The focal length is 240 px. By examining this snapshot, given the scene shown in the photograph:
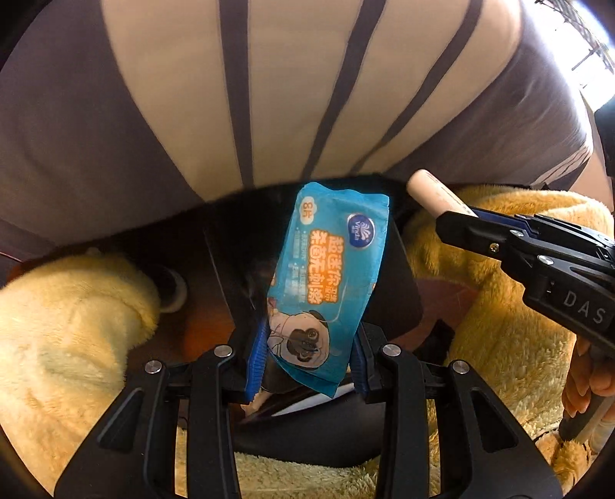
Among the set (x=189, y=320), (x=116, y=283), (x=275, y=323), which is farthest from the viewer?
(x=189, y=320)

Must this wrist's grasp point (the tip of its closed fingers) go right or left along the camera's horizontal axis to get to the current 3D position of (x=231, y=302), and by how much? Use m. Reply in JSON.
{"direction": "left", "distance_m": 0.070}

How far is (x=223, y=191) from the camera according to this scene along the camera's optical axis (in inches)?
7.48

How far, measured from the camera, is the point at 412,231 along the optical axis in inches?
14.34

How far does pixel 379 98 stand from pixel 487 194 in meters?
0.30

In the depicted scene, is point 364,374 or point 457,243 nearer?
point 364,374

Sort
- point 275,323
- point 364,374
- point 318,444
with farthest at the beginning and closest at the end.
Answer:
1. point 318,444
2. point 275,323
3. point 364,374

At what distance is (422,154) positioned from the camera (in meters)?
0.19

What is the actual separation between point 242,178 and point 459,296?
0.56 m

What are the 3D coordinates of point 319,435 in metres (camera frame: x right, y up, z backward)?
(0.011, -0.188, -0.182)

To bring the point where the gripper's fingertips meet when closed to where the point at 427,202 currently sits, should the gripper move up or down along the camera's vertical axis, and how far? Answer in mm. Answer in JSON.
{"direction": "up", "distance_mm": 62}

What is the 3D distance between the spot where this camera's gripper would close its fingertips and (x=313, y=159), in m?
0.11

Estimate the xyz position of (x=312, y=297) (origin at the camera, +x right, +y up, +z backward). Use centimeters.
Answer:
(0.2, -2.0, -9.3)

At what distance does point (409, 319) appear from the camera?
9.21 inches

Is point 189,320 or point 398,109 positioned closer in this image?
point 398,109

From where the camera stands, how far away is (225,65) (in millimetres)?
68

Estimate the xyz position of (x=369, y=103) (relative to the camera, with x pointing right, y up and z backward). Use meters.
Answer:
(0.034, 0.082, -0.113)

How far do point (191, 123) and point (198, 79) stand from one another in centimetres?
2.9

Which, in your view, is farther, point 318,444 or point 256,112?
point 318,444

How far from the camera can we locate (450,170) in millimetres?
230

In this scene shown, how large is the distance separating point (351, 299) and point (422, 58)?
0.12 m

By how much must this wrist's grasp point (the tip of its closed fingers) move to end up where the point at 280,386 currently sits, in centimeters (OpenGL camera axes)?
(-2.6, -9.6, -6.4)

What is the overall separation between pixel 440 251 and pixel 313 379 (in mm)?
310

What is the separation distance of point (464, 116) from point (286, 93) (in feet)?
0.44

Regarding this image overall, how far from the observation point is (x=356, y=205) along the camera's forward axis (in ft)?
0.31

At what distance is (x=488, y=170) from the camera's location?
0.809 ft

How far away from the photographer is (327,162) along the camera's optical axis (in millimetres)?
184
